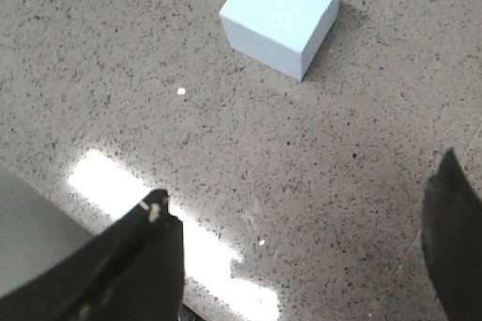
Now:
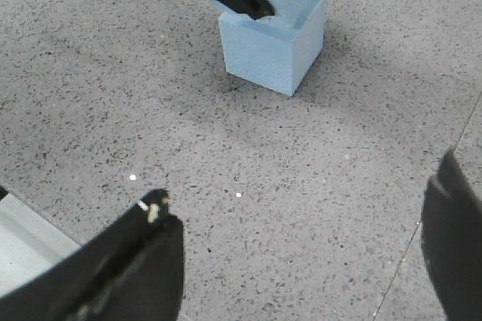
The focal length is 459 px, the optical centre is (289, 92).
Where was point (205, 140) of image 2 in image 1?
[212, 132]
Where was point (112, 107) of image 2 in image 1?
[114, 90]
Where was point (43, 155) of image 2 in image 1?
[52, 145]
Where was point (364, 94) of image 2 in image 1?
[379, 79]
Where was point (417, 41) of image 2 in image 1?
[444, 7]
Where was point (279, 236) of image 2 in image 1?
[285, 239]
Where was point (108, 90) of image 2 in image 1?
[108, 67]
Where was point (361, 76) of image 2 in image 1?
[377, 56]
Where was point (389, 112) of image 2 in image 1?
[402, 102]
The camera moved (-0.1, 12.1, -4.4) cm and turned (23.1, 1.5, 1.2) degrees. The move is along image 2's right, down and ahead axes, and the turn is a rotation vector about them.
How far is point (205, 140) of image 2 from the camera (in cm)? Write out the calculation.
In image 1: (212, 132)
Lens distortion: small
Without the rotation = (212, 132) rotated by (-23.1, -1.5, -1.2) degrees = (192, 340)
Parallax in y = 340 - 140 = 200 px
Pixels from centre = 340 - 92 = 248 px
Depth = (focal length · move down - pixels from centre · move ahead) / parallax = (459 · 12.1 - 248 · (-4.4)) / 200 = (5553.9 - (-1091.2)) / 200 = 6645.1 / 200 = 33.2 cm
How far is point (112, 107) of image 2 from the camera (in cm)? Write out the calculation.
In image 1: (114, 90)
Lens distortion: small
Without the rotation = (114, 90) rotated by (-23.1, -1.5, -1.2) degrees = (86, 291)
Parallax in y = 291 - 107 = 184 px
Pixels from centre = 291 - 92 = 199 px
Depth = (focal length · move down - pixels from centre · move ahead) / parallax = (459 · 12.1 - 199 · (-4.4)) / 184 = (5553.9 - (-875.6)) / 184 = 6429.5 / 184 = 34.9 cm
